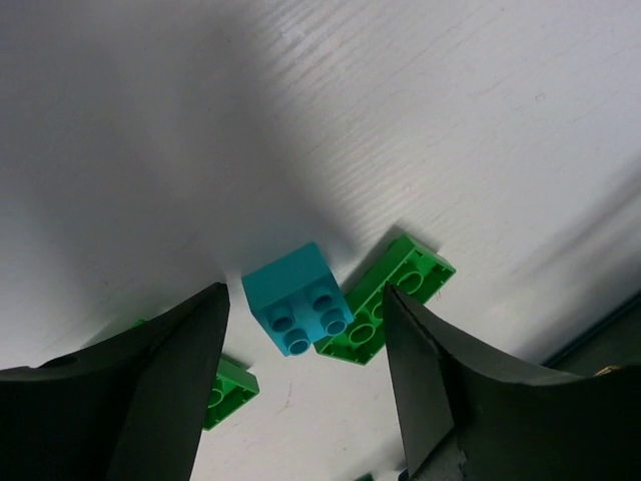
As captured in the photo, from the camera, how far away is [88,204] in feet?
0.371

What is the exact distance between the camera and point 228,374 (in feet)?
0.534

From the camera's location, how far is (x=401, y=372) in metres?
0.111

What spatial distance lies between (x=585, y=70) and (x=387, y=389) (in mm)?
188

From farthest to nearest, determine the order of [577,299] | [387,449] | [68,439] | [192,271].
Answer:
[387,449] > [577,299] > [192,271] > [68,439]

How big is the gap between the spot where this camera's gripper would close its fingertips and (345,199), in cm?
3.7

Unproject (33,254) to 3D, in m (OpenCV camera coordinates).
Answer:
(-0.086, 0.002, 0.116)

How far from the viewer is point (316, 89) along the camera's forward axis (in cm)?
11.6

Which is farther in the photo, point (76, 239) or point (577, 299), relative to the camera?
point (577, 299)

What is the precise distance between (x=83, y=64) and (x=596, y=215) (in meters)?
0.233

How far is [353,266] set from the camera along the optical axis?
0.165m

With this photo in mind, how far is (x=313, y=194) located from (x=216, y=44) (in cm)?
5.6

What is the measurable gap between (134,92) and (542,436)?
0.366 feet

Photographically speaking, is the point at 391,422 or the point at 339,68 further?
the point at 391,422

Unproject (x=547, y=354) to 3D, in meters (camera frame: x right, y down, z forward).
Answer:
(0.170, 0.081, 0.291)

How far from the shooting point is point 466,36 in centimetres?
12.2

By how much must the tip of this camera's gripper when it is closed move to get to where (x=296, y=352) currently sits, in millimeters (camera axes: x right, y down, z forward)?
(-3, 24, 2)

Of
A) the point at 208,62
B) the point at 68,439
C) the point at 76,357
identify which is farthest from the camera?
the point at 208,62

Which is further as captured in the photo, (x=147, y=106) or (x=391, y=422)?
(x=391, y=422)

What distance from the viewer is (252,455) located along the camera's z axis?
0.758ft

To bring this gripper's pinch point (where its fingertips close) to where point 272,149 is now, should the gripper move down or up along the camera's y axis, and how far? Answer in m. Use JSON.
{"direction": "up", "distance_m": 0.047}

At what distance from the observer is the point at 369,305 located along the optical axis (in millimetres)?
170

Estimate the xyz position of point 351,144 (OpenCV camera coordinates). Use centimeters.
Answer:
(1.0, -3.4, 13.1)

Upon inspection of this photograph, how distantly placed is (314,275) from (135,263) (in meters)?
0.061

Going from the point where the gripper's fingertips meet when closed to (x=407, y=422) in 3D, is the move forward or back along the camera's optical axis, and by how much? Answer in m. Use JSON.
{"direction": "back", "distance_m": 0.044}

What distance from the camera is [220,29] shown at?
0.099 metres

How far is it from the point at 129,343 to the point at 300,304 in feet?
0.215
